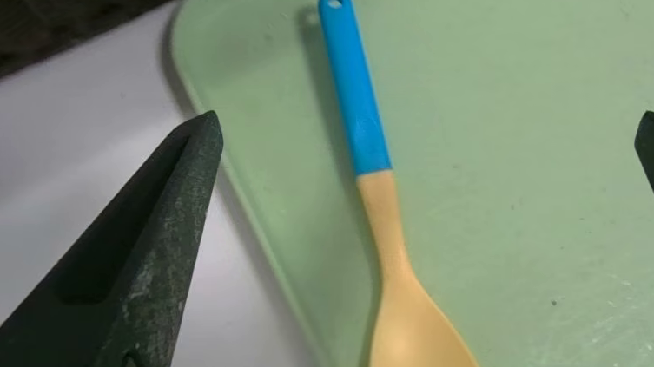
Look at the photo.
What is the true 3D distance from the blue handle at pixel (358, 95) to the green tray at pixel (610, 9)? They're about 0.130 metres apart.
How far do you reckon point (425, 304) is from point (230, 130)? That's roughly 0.103 metres.
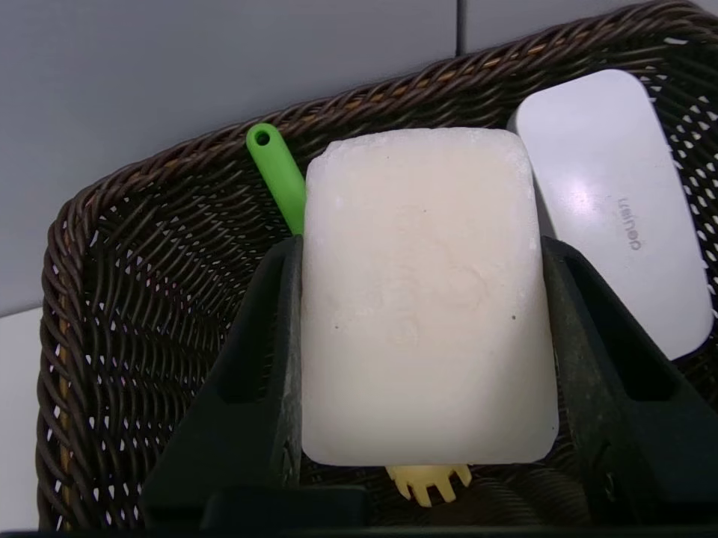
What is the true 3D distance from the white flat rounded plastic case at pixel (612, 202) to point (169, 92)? They're about 0.191 metres apart.
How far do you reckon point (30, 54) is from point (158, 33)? That's roughly 0.047 metres.
